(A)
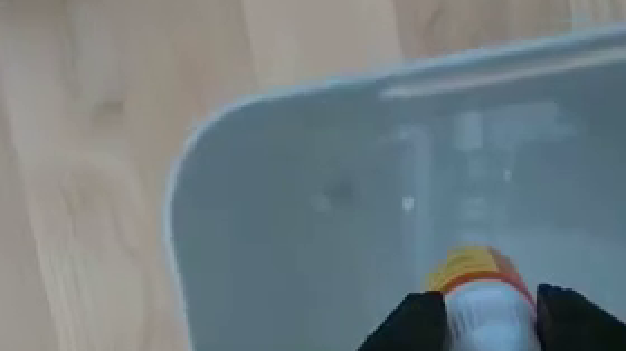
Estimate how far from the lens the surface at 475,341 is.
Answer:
9.4 cm
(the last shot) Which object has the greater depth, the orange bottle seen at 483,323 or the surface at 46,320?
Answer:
The surface at 46,320
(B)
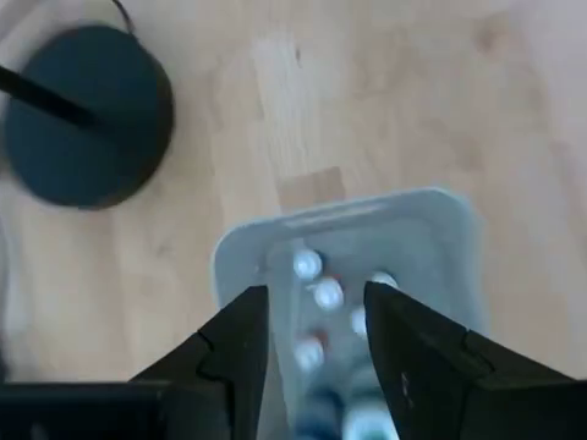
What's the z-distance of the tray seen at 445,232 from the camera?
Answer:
26.1 cm
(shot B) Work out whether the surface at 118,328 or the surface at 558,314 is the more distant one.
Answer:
The surface at 118,328
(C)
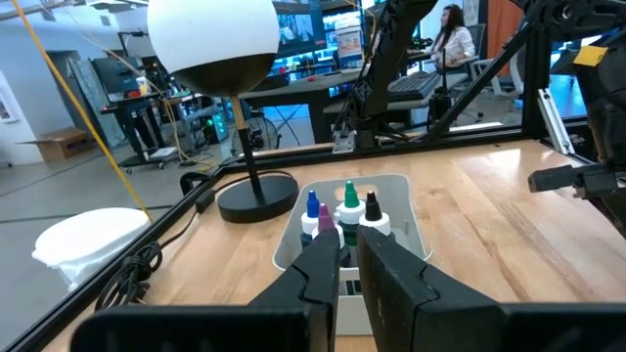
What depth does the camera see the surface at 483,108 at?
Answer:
326.3 cm
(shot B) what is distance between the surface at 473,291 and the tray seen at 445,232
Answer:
4.1 cm
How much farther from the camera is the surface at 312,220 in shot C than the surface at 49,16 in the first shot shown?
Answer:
5.3 cm
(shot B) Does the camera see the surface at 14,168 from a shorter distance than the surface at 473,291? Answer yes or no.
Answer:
No
